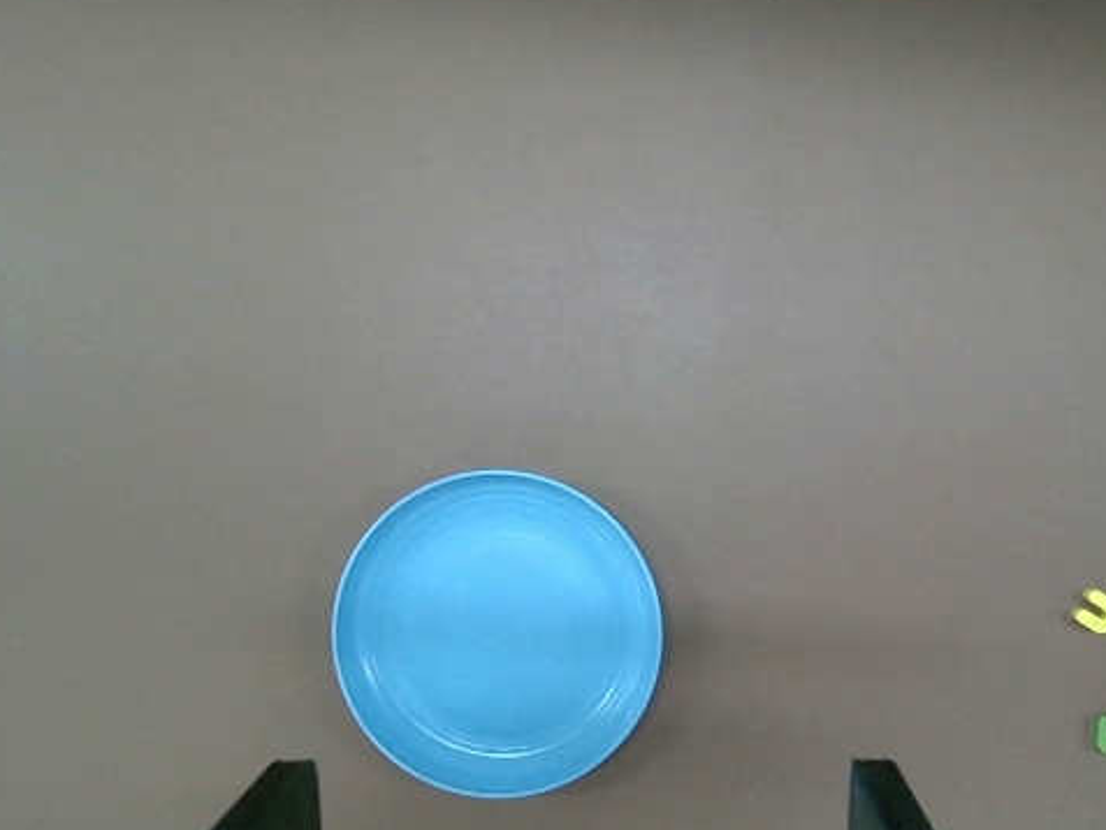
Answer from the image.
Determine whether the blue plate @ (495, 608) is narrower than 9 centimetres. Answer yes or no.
no
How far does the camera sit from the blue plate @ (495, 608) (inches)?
21.9
